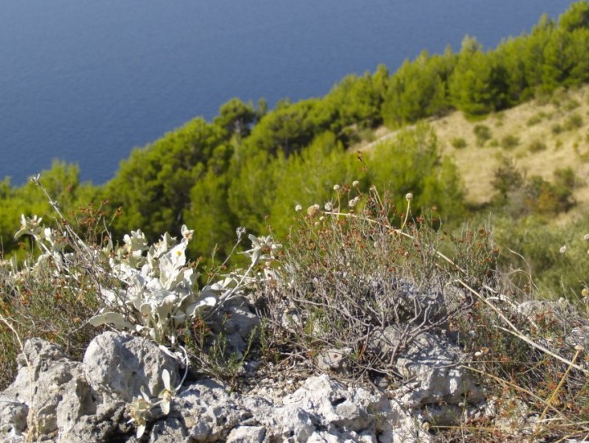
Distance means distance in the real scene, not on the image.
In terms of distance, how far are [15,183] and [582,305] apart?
30.5m

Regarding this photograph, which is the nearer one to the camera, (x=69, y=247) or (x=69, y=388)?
(x=69, y=388)

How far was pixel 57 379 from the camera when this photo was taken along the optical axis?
2695mm

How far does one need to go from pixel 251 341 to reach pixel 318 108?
93.6 ft

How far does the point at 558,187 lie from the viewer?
20.7 metres

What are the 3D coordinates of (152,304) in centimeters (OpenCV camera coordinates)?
(-53, 31, 284)

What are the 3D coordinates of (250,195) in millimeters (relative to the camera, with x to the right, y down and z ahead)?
(-1023, -612, 17794)

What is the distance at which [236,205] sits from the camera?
58.9ft

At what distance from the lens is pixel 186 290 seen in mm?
2951

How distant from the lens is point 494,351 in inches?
113

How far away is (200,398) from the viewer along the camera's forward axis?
265 centimetres

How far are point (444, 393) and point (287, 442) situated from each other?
0.66m

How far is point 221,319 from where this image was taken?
3101 mm

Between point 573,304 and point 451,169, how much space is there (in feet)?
55.5

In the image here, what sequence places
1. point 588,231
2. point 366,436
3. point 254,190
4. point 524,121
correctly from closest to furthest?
point 366,436, point 588,231, point 254,190, point 524,121

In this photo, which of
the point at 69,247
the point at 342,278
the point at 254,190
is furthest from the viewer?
the point at 254,190

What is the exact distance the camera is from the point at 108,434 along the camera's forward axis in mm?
2491

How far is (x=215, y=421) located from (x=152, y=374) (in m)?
0.30

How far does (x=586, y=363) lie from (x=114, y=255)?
6.66 ft

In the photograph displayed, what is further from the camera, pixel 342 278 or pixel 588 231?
pixel 588 231

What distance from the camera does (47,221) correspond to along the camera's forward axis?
1126cm

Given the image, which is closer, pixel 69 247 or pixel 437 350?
pixel 437 350

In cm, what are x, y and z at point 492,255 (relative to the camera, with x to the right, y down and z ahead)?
(87, 15, 328)
